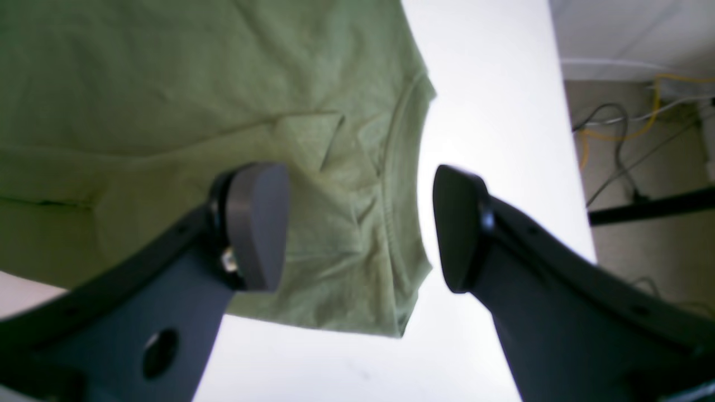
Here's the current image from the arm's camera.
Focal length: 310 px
So is the spot at [120, 33] further from the camera than 400 mm, would you say? Write 1 for yes and 0 for no. -> 0
From where the camera stands, is the spot at [386, 155] or the spot at [134, 269] closer? -> the spot at [134, 269]
In the actual world, the spot at [120, 33] is how far from the spot at [386, 155]? (Unit: mm) -> 222 mm
How far is the spot at [626, 189] from me, looking through this camera? (Unit: mm) -> 1051 mm
Guess how far the spot at [160, 101] is from the lens. (Unit: mm) -> 220 mm
Please report the distance between the lens and the spot at [566, 291]. (Unit: mm) -> 57 mm
